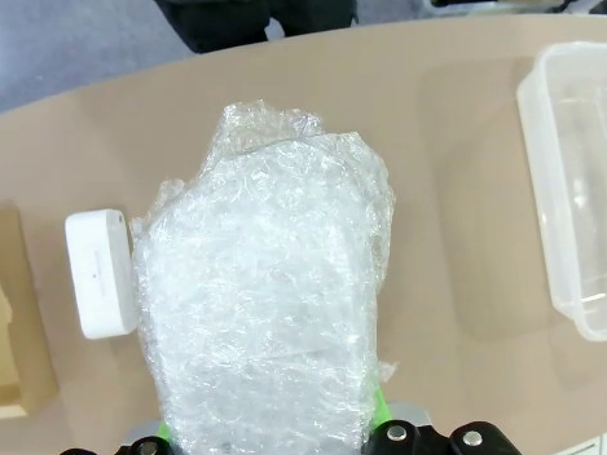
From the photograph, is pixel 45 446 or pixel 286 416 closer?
pixel 286 416

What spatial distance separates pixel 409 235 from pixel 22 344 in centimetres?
46.7

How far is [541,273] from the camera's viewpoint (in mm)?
537

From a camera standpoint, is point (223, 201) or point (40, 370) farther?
point (40, 370)

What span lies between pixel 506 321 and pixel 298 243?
1.693 feet

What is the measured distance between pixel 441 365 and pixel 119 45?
141.2 centimetres

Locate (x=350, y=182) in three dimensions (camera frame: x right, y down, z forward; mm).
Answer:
(11, -10, 106)

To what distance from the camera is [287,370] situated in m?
0.102

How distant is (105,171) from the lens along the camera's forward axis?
1.710ft

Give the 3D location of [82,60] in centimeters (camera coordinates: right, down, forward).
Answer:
(-74.3, -58.1, 141.1)

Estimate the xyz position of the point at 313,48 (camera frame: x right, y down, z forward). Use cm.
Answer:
(1.4, -21.2, 53.0)

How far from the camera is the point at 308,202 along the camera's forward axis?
0.101 meters

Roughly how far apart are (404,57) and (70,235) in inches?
16.92

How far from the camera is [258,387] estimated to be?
0.333ft

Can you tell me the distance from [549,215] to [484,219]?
80 millimetres

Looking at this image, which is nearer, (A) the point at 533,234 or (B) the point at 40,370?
(B) the point at 40,370

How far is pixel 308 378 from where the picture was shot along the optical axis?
10.2cm

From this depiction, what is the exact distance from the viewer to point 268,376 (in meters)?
0.101

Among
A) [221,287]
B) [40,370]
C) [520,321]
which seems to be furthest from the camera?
[520,321]

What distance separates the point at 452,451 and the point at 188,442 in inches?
2.47

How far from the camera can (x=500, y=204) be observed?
53.5 centimetres

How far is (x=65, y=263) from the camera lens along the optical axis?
1.703ft

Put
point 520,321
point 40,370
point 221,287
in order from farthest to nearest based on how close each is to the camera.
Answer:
point 520,321 > point 40,370 > point 221,287
